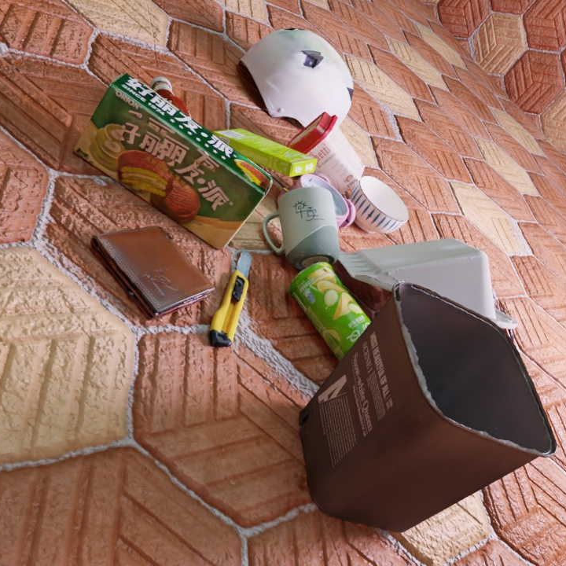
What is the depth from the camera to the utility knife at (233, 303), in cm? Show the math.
Edge pixels: (244, 250), (217, 346)
Physical span parallel to the image plane ≈ 13.0 cm
Span in pixels = √((244 − 217)² + (346 − 250)²) = 100 px
Focal length ≈ 720 px
Depth = focal length × physical span ÷ span in pixels = 720 × 13.0 ÷ 100 = 93.6 cm
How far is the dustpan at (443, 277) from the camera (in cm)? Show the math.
Edge pixels: (338, 261), (512, 318)
Physical span parallel to the image plane ≈ 28.3 cm
Span in pixels = √((512 − 338)² + (318 − 261)²) = 183 px
Depth = focal length × physical span ÷ span in pixels = 720 × 28.3 ÷ 183 = 111.3 cm
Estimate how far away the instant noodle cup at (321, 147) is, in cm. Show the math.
Edge pixels: (304, 127), (359, 180)
Physical span parallel to the image plane ≈ 13.7 cm
Span in pixels = √((359 − 304)² + (180 − 127)²) = 76 px
Depth = focal length × physical span ÷ span in pixels = 720 × 13.7 ÷ 76 = 129.8 cm
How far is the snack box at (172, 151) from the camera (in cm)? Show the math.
Edge pixels: (95, 109), (249, 216)
Physical span parallel to the image plane ≈ 25.0 cm
Span in pixels = √((249 − 95)² + (216 − 109)²) = 188 px
Depth = focal length × physical span ÷ span in pixels = 720 × 25.0 ÷ 188 = 95.7 cm
